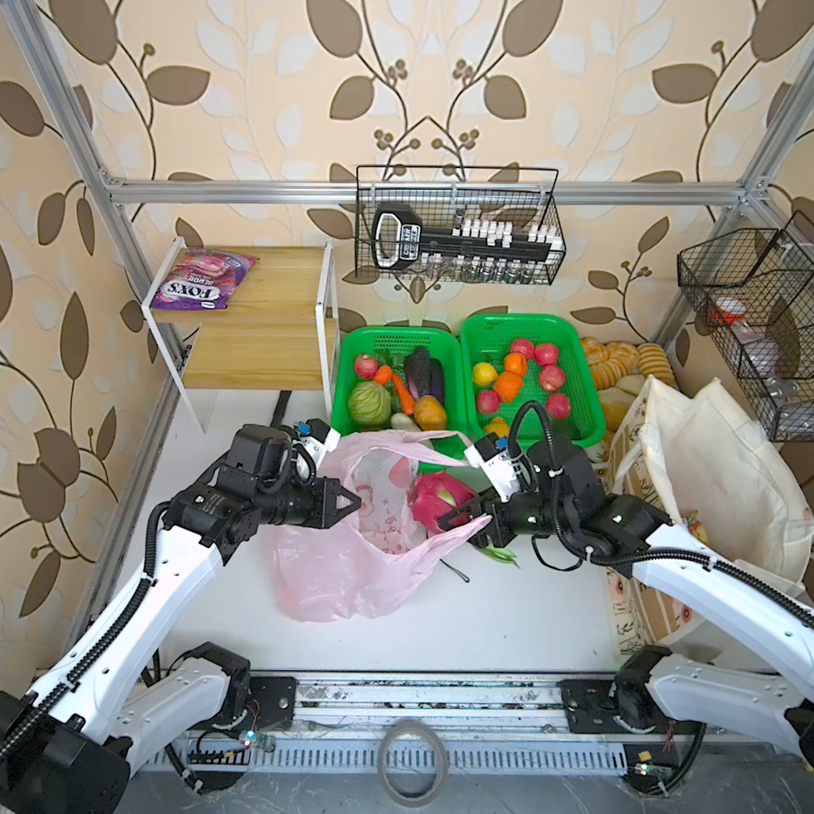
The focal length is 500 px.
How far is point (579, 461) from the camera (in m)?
0.580
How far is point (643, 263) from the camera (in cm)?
106.3
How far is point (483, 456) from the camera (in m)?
0.693
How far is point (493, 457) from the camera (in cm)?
68.0
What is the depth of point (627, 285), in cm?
111.4
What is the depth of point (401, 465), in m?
0.841
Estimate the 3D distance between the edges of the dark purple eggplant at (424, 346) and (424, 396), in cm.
12.1
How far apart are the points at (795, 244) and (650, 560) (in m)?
0.627
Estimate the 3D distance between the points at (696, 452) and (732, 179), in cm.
52.1
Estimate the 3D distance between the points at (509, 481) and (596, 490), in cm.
11.8
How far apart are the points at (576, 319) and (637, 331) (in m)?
0.162
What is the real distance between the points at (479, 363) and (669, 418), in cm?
44.3
